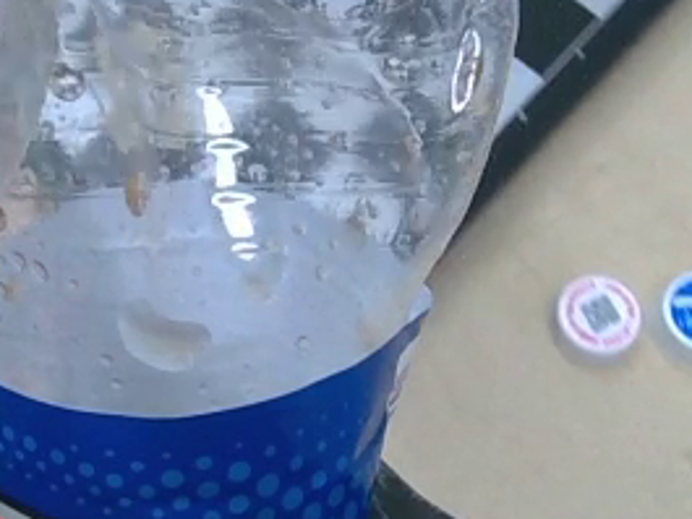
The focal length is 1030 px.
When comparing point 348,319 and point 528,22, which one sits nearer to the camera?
point 348,319

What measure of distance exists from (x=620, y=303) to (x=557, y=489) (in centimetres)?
6.9

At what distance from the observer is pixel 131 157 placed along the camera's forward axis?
79mm

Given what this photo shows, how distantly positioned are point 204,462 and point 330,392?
0.01 metres

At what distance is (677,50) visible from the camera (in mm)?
430

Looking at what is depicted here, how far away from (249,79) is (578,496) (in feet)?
1.01

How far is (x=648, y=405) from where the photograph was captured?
0.38m

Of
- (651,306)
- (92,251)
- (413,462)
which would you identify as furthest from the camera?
(651,306)

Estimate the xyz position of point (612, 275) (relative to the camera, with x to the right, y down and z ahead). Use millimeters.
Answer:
(96, 6, 393)

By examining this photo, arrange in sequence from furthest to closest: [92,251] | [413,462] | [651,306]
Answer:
[651,306] > [413,462] > [92,251]

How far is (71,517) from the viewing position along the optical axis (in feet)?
0.28

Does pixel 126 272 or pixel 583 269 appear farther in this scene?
pixel 583 269

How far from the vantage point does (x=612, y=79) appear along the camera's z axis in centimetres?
42.3

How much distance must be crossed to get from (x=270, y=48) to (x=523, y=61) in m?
0.33

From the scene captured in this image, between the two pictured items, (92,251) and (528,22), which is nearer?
(92,251)

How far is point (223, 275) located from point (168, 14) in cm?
2.1

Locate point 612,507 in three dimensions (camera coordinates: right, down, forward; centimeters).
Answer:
(8.9, 8.5, 36.1)

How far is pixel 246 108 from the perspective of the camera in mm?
82

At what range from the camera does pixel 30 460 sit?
84mm

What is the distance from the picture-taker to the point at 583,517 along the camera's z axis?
0.36 metres

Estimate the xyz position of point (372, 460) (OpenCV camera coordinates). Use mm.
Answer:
(2, 20, 100)

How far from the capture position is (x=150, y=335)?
3.17 inches
